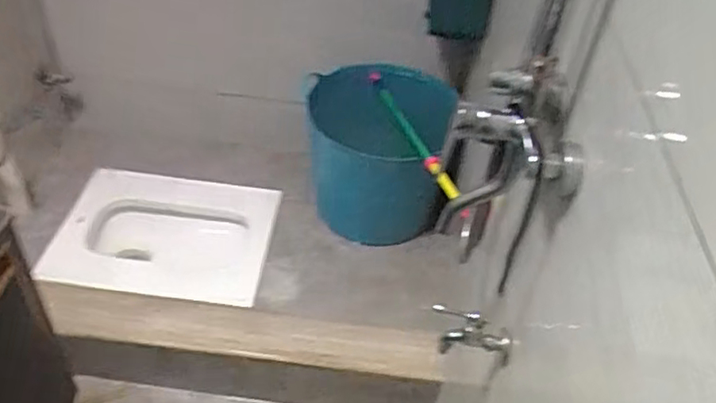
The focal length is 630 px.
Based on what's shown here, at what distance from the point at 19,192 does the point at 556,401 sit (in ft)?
4.65

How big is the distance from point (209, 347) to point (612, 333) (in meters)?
0.89

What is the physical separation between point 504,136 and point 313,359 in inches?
34.11

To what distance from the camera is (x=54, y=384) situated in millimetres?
1073

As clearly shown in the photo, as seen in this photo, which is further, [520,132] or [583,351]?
[583,351]

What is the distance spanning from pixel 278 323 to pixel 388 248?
13.74 inches

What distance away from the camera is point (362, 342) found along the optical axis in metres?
1.47

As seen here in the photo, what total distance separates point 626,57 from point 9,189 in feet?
5.00

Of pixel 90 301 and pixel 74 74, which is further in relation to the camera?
pixel 74 74

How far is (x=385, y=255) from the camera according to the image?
1639 mm

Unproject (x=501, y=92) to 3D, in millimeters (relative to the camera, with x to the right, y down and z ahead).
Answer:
(161, -123, 715)

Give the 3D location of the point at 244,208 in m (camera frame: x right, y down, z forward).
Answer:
(-0.320, 0.019, 1.783)

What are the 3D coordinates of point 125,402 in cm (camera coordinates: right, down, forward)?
(-55.5, 48.1, 151.9)

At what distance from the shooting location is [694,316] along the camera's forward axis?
126.1 centimetres

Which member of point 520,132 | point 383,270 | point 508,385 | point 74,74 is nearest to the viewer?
point 520,132

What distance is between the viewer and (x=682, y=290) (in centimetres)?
125.6

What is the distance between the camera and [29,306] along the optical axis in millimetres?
1019

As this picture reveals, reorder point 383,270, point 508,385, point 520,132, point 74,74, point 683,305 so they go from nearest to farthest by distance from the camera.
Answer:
point 520,132 → point 683,305 → point 508,385 → point 383,270 → point 74,74

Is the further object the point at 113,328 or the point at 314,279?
the point at 314,279

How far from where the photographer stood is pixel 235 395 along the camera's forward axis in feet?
5.05

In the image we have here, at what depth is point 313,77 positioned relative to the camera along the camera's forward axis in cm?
161.8

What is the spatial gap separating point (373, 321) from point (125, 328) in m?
0.58

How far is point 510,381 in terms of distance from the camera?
1440 millimetres
